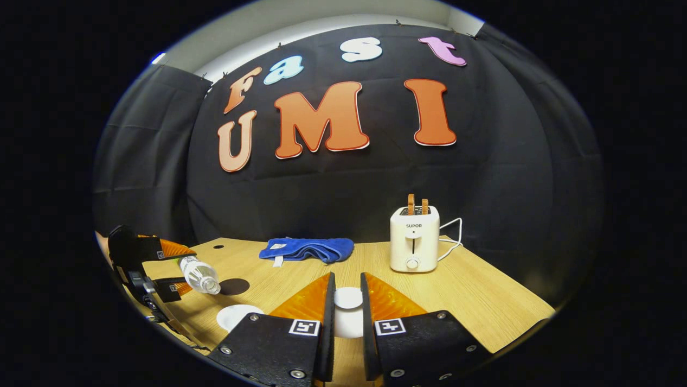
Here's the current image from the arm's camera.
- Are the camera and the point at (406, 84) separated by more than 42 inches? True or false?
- False
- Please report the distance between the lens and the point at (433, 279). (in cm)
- 30.4 centimeters
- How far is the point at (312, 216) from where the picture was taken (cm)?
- 63.2 centimeters
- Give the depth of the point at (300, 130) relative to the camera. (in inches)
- 23.6 inches
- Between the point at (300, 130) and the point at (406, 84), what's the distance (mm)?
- 434 millimeters
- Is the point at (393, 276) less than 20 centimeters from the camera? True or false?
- False
